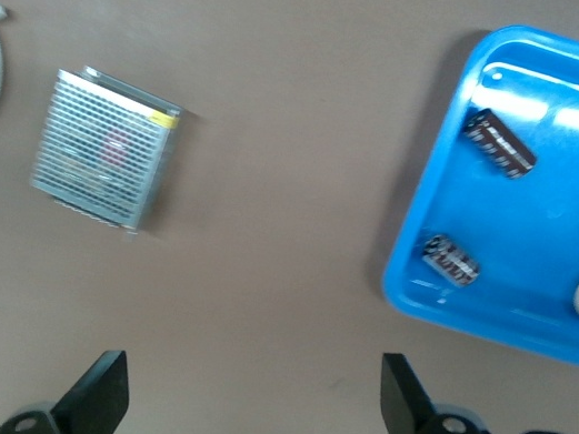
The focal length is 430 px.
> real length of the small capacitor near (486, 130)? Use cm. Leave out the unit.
6.5
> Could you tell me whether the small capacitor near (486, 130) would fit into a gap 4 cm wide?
Yes
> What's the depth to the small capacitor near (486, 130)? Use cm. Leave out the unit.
35.6
